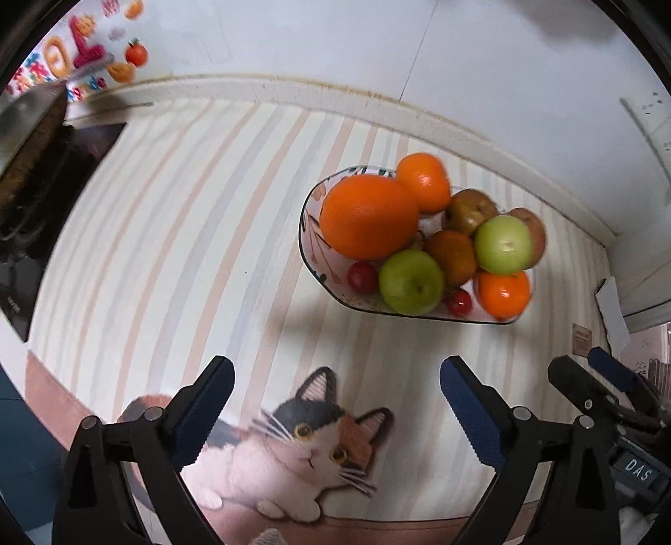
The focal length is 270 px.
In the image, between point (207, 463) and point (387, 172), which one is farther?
point (387, 172)

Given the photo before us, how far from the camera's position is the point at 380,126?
0.336 metres

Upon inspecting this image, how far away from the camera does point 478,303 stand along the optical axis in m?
0.242

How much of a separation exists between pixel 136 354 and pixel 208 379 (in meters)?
0.192

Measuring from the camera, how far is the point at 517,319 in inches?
10.33

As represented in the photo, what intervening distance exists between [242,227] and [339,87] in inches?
9.24

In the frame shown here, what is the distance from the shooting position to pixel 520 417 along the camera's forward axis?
6.1cm

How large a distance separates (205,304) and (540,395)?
0.405 m

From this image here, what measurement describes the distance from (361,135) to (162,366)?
1.193ft

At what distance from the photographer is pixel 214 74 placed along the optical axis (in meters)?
0.291

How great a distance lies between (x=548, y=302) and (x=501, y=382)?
0.473 ft

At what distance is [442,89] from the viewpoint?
25.9 centimetres

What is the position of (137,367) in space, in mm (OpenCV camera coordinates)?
(-200, 93, 197)

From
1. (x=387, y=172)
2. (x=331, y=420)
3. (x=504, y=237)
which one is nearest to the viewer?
(x=504, y=237)

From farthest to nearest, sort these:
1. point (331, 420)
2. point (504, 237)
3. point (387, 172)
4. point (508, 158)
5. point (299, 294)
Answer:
point (508, 158) > point (387, 172) > point (299, 294) > point (331, 420) > point (504, 237)

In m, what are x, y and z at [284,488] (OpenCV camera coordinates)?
(-0.047, 0.196, 0.179)

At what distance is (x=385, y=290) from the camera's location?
19.8cm

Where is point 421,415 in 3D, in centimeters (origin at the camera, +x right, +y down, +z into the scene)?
(8.3, 13.6, 21.7)

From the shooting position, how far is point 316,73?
28.4 cm

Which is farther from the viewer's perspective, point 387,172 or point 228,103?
point 228,103

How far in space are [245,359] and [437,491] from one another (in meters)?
0.241

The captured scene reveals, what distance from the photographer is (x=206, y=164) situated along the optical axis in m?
0.283

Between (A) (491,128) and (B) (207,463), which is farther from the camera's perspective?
(A) (491,128)
